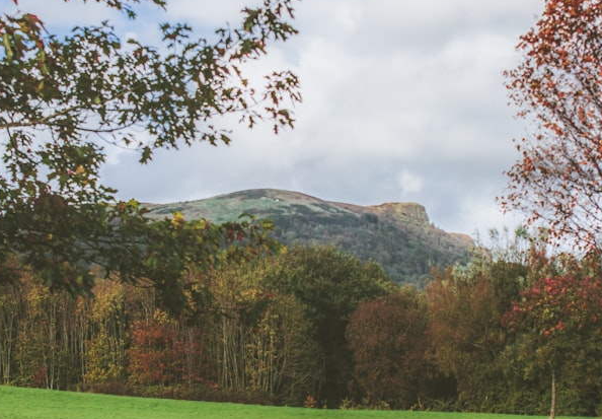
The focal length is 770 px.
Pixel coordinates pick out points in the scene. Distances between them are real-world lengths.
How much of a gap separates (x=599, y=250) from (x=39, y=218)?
11754mm

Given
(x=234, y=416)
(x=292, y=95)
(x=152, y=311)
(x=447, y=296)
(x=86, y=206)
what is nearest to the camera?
(x=86, y=206)

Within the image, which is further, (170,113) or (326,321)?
(326,321)

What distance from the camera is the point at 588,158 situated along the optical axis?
15879 mm

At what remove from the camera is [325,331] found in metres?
66.7

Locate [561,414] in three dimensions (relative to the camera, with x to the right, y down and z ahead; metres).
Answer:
(17.15, 13.49, 49.02)

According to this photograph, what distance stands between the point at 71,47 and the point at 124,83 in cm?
79

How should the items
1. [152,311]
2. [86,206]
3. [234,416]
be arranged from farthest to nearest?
[152,311]
[234,416]
[86,206]

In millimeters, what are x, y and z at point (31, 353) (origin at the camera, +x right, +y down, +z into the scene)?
(-20928, 11322, 62563)

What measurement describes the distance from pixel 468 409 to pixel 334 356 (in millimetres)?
14694

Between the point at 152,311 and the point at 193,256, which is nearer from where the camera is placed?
the point at 193,256

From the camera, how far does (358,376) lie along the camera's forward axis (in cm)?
6046

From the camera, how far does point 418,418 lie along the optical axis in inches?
1810

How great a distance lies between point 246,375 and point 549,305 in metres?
46.4

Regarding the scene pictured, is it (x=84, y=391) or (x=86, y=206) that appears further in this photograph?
(x=84, y=391)

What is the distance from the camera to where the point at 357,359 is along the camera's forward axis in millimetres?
59657

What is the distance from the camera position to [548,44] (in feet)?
54.1

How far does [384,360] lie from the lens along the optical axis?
2293 inches

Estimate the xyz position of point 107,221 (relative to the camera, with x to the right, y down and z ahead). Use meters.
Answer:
(-2.19, 0.15, 9.10)

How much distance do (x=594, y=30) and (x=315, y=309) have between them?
50195mm

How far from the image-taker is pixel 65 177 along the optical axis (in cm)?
896

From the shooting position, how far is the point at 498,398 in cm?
5144

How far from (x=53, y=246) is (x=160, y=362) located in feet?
169
